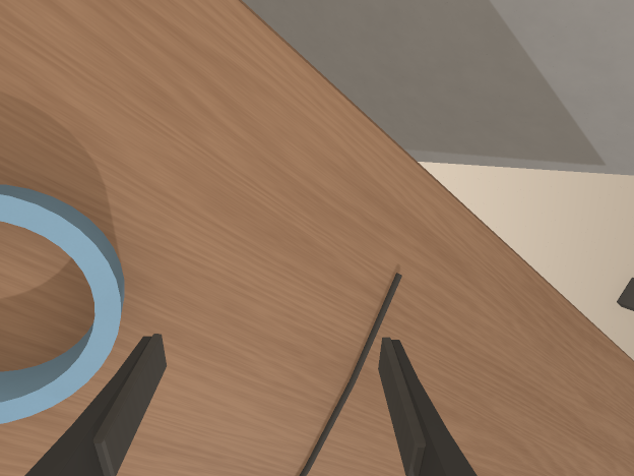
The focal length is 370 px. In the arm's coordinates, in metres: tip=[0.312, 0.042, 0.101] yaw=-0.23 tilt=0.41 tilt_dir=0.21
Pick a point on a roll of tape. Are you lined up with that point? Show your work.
Roll of tape: pixel (60, 373)
Spot straight below the gripper: (216, 254)
Gap right in the image ≈ -0.071 m
Gap up in the image ≈ -0.040 m
Image right, in the arm's axes = (cos(yaw), sin(yaw)) = (cos(-0.23), sin(-0.23)) = (0.974, -0.228)
Image up, in the arm's axes = (-sin(yaw), cos(yaw)) = (0.228, 0.974)
Move = gap right × image right + gap up × image up = -0.071 × (0.974, -0.228) + (-0.040) × (0.228, 0.974) = (-0.078, -0.023) m
Goal = tip + move = (0.312, 0.042) + (-0.078, -0.023) = (0.234, 0.019) m
Distance to move = √((-0.078)² + (-0.023)²) = 0.081 m
Lined up (within 0.02 m)? 0.081 ≥ 0.02, so no
